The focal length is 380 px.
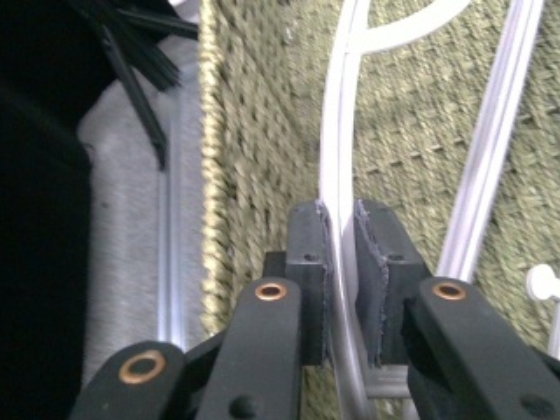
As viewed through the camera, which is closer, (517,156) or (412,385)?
(412,385)

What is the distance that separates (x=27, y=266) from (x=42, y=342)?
0.189 meters

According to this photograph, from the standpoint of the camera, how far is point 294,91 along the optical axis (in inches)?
10.68

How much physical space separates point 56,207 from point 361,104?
112.2 cm

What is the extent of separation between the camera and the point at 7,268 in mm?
918

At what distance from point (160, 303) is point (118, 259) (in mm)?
230

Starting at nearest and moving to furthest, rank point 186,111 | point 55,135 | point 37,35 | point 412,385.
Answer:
point 412,385, point 37,35, point 55,135, point 186,111

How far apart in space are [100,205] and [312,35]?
3.951 feet

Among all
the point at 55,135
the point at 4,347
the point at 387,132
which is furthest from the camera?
the point at 55,135

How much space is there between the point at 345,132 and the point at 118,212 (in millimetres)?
1287

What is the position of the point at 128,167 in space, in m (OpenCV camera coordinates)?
(-0.515, -0.147, 1.325)

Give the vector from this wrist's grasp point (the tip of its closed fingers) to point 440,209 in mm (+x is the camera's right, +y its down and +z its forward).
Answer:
(70, -8, 86)

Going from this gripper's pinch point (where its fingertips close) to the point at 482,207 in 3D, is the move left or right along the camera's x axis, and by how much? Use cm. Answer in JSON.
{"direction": "right", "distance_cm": 8.6}

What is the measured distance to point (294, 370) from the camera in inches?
2.11

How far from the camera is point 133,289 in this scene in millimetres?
1114

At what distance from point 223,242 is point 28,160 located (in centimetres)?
117.2

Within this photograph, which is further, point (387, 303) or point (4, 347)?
point (4, 347)

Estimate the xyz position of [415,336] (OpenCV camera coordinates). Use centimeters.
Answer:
(2.6, 2.4, 7.1)

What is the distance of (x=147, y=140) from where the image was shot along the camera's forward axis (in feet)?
4.390

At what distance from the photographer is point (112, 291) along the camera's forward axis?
1.140 meters

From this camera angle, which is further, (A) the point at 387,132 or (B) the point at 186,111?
(B) the point at 186,111

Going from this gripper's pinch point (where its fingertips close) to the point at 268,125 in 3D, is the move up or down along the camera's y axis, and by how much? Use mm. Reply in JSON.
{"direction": "up", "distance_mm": 48}

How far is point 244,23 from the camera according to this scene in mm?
199

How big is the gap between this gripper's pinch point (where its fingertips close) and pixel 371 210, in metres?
0.023

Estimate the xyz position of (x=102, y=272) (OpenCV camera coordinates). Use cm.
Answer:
(-54.1, 19.0, 118.8)

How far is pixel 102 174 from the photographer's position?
4.489ft

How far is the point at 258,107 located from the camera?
17.4 centimetres
